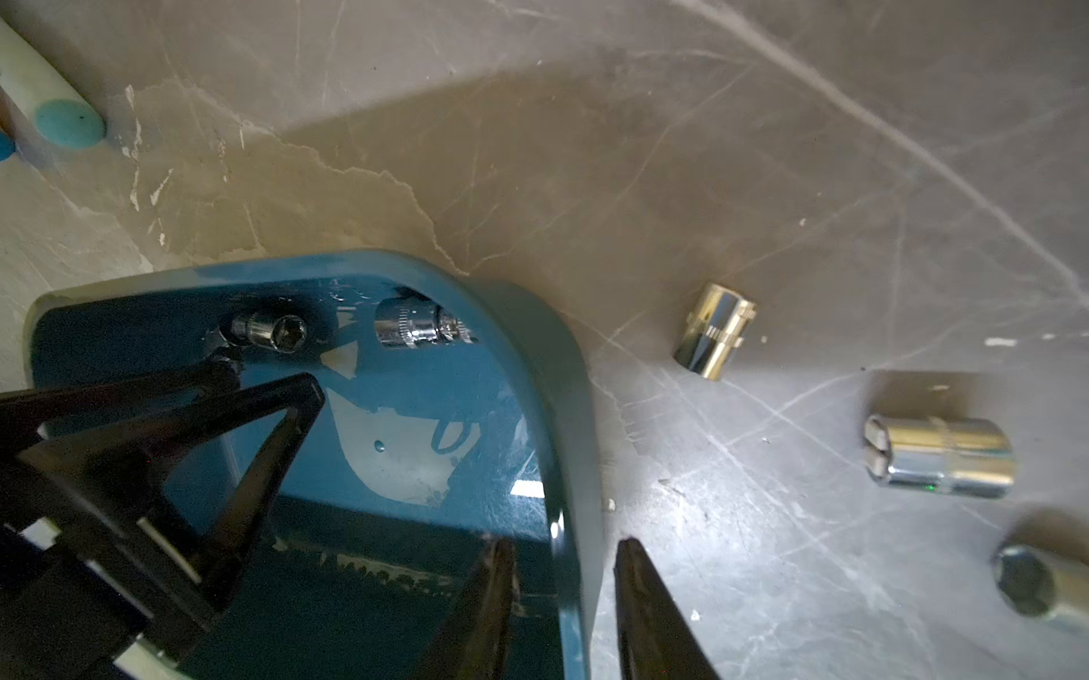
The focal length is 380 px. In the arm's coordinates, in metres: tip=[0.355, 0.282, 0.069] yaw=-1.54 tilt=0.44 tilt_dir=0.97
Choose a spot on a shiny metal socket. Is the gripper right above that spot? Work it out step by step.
Shiny metal socket: at (939, 457)
Where the gripper would land: (609, 447)
Error right in the image ≈ 0.091 m
Error up in the image ≈ 0.020 m, ignoring height (the point only appears below the landing spot because of the viewpoint)
Image right, in the arm's axes = (cos(yaw), sin(yaw)) = (cos(-1.54), sin(-1.54)) = (0.031, -1.000)
Image up, in the arm's axes = (-sin(yaw), cos(yaw)) = (1.000, 0.031)
Move = error right · image right + error up · image up = 0.091 · (0.031, -1.000) + 0.020 · (1.000, 0.031) = (0.023, -0.090) m
Goal = tip + move = (0.355, 0.282) + (0.023, -0.090) = (0.378, 0.192) m
Length of the move = √(0.023² + (-0.090)²) = 0.093 m
Lined up (within 0.02 m)? 0.093 ≥ 0.02, so no
